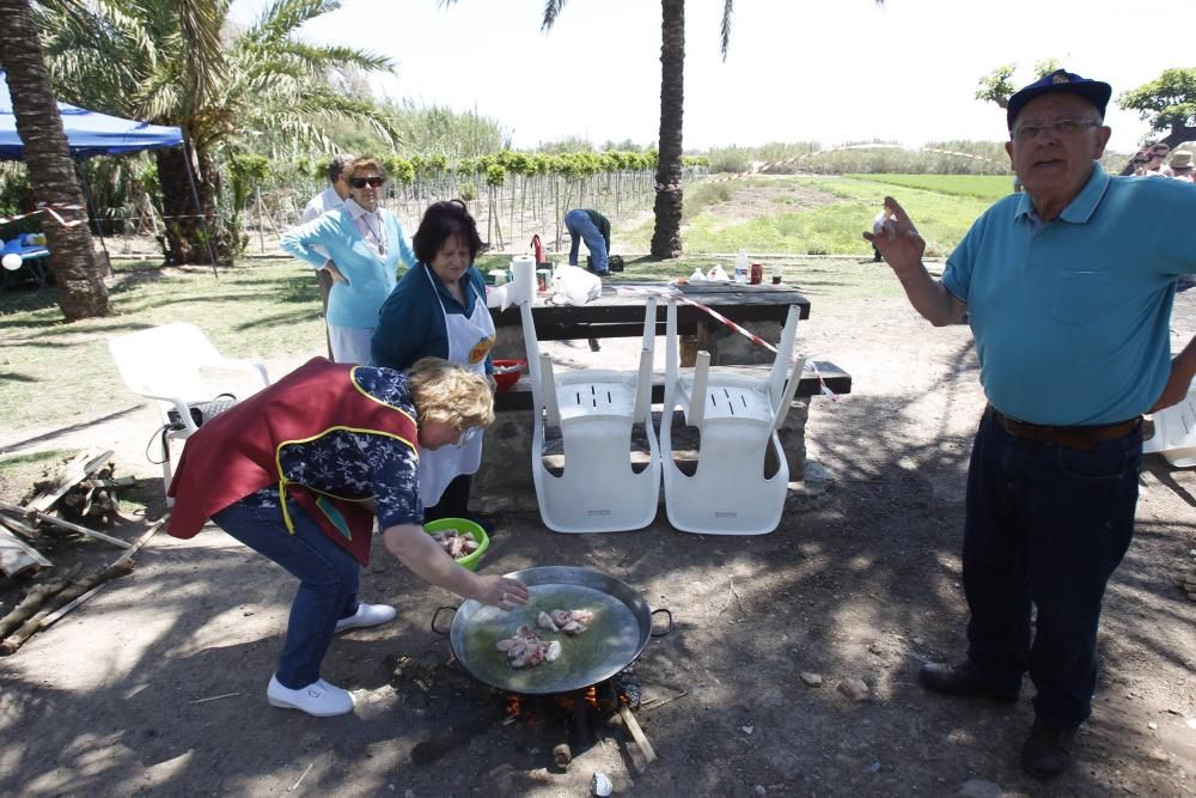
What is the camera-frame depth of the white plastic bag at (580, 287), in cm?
480.9
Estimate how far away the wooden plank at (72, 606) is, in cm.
328.0
